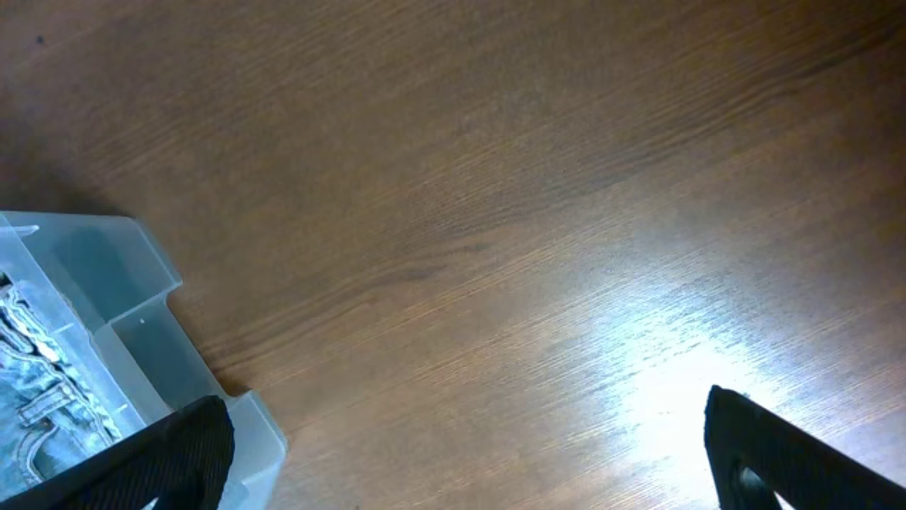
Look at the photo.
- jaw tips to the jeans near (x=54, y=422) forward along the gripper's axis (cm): 13.7
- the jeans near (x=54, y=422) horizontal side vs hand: left
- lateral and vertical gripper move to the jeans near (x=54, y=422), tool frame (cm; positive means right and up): [-24.3, -14.0]
